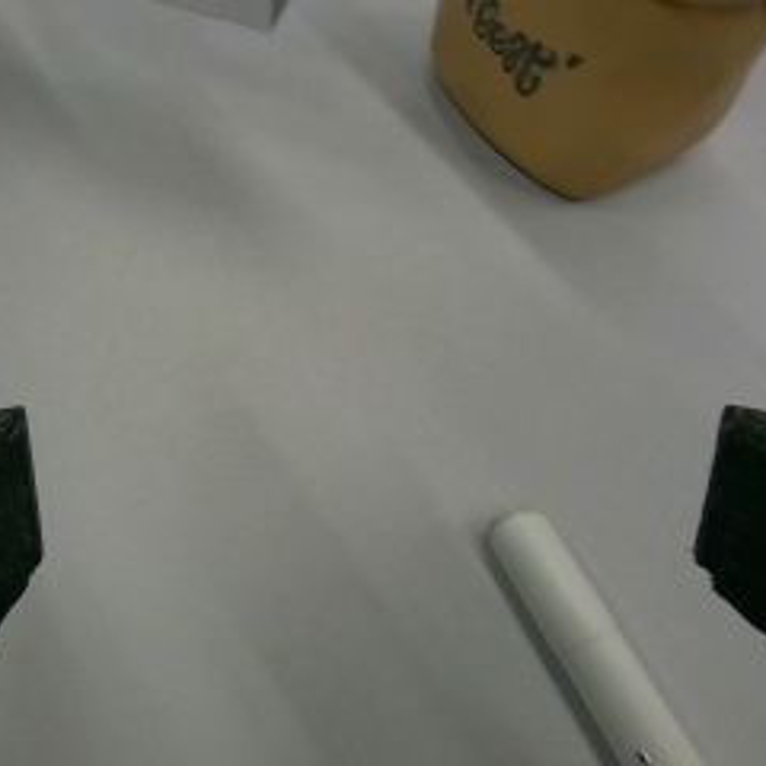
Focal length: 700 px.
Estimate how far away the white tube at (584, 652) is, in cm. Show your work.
True span ≈ 1.2 cm
Edge pixels: (562, 666), (619, 631)
Span in pixels = √((619 − 562)² + (666 − 631)²) = 67 px
Distance from the camera = focal length × true span / span in pixels = 700 × 1.2 / 67 = 12.5 cm
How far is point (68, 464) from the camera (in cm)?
14.9
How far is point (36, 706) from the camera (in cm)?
12.7
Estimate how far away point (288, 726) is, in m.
0.13
